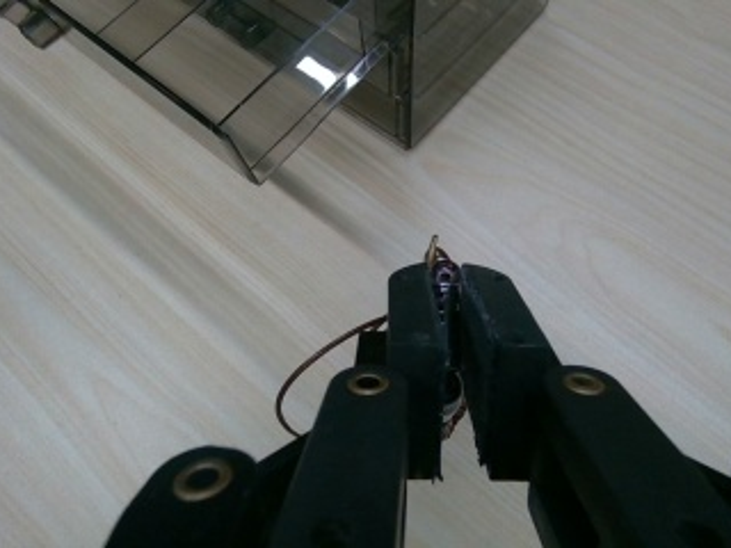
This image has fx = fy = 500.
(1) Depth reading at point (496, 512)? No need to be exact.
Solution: 0.19 m.
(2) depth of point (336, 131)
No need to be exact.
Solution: 0.26 m.
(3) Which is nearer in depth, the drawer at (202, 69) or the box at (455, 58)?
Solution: The box.
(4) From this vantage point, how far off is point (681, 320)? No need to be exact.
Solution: 0.21 m.
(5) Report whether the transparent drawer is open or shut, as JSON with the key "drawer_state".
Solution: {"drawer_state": "open"}
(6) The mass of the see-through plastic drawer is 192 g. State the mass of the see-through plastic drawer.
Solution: 192 g
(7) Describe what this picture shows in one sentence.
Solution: A black two-fingered gripper holds a small item with a thin brown cord above a pale wood-grain surface, near a see-through smoky plastic container with its drawer pulled out.
